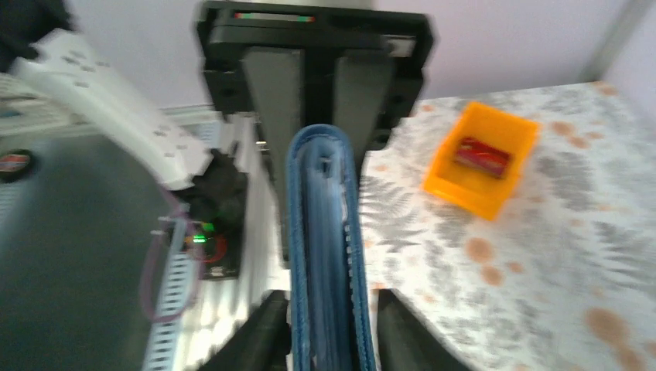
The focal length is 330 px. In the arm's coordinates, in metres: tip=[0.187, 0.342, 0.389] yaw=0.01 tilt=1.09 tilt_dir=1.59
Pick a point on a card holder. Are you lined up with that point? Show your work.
Card holder: at (331, 328)
Where the gripper would land, going straight down: (336, 306)
Offset right in the image: about -0.001 m
Offset up in the image: about -0.008 m
Image right, in the arm's axes = (cos(yaw), sin(yaw)) = (cos(0.01), sin(0.01)) = (1.000, 0.010)
Image up, in the arm's axes = (-sin(yaw), cos(yaw)) = (-0.010, 1.000)
Move = offset right * image right + offset up * image up = -0.001 * (1.000, 0.010) + (-0.008) * (-0.010, 1.000) = (-0.001, -0.008) m
Goal = tip + move = (0.187, 0.342) + (-0.001, -0.008) = (0.186, 0.334) m
Length of the move = sqrt((-0.001)^2 + (-0.008)^2) = 0.008 m
Lined up (within 0.02 m)? 0.008 < 0.02, so yes
